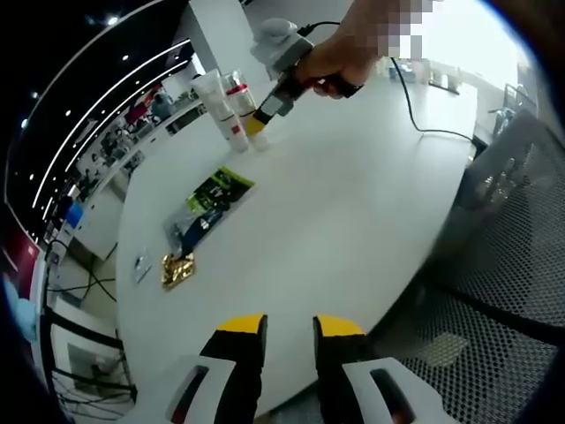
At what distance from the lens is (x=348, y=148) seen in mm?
264

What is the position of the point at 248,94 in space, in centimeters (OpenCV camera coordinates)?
(-8.3, -26.4, 28.4)

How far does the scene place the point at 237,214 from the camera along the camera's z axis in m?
0.242

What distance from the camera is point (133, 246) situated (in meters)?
0.290

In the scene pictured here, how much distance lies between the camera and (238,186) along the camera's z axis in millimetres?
271

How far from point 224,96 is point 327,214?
0.979ft

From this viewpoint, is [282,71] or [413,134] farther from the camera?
[413,134]

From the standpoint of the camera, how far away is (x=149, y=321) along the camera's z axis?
0.180 meters

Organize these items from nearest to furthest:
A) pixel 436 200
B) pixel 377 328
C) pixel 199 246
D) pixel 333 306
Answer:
pixel 377 328, pixel 333 306, pixel 436 200, pixel 199 246

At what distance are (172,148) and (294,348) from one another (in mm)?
800

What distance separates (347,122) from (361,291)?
32.5cm

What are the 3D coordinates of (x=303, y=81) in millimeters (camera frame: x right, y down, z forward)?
(16, -197, 189)

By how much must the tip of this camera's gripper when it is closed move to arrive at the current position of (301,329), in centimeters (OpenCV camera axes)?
(1.1, 3.3, 1.7)

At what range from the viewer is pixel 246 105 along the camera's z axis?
0.941ft

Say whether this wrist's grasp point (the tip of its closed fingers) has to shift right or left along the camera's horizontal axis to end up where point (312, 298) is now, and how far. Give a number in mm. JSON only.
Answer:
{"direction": "right", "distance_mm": 21}

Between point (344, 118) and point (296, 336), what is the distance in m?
0.393

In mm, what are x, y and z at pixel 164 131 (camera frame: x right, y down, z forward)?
(-1482, -1166, 1582)

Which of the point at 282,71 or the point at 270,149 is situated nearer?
the point at 282,71

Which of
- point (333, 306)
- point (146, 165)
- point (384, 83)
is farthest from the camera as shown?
point (146, 165)

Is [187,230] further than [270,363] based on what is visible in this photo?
Yes

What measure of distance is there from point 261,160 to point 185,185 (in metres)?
0.180

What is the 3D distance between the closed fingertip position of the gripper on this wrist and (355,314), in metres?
0.059

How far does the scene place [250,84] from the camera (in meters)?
2.028

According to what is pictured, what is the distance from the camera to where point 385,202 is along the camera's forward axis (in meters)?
0.190

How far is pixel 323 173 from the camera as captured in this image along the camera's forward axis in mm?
242

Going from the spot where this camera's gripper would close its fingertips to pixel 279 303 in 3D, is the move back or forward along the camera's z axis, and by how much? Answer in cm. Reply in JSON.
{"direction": "forward", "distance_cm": 3.6}

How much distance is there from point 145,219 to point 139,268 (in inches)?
5.67
